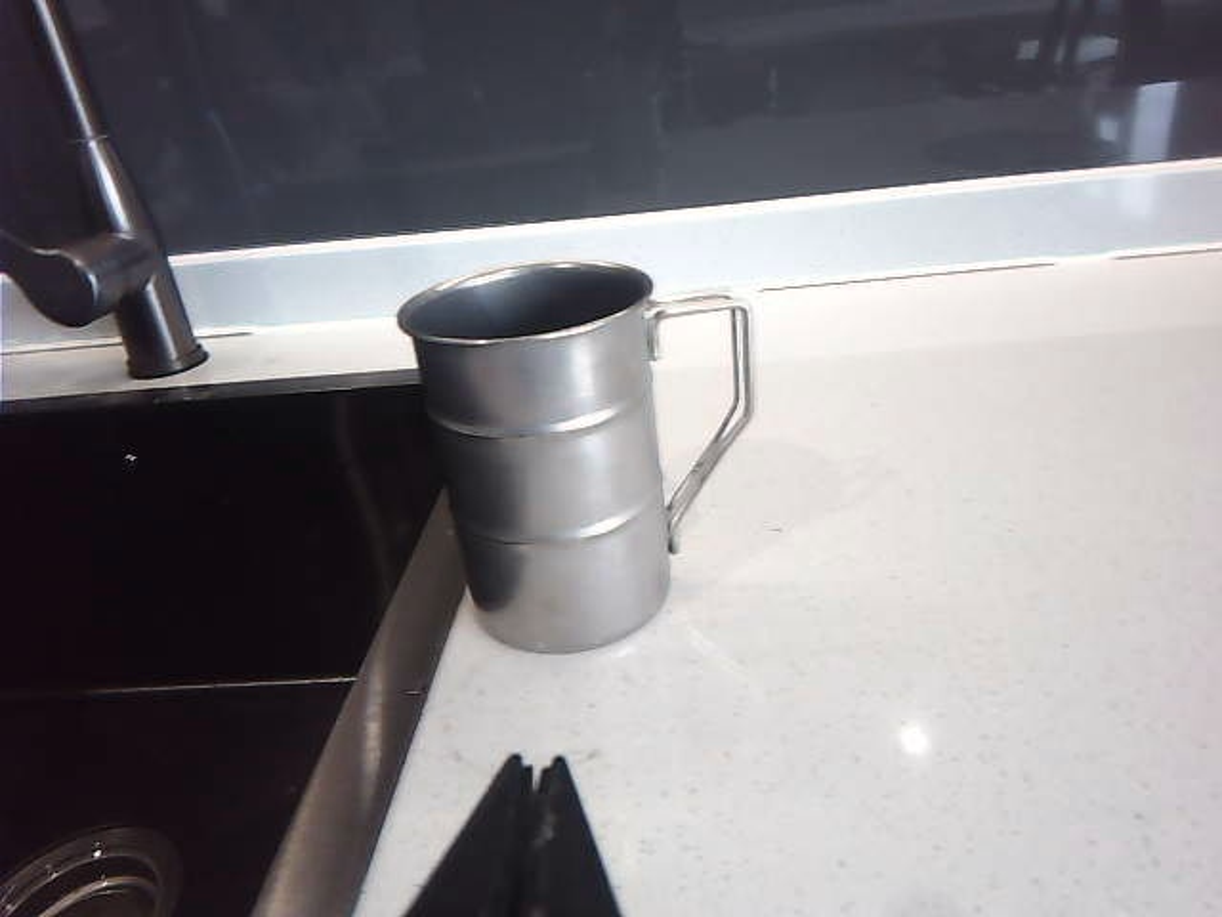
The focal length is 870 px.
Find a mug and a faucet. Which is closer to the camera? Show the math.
Mug: pixel (531, 352), depth: about 22.4 cm
Faucet: pixel (117, 272), depth: about 49.7 cm
Compare the depths: 22.4 < 49.7
Closer to the camera: mug
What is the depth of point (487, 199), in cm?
58.5
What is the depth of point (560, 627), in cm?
26.7
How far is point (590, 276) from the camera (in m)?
0.280
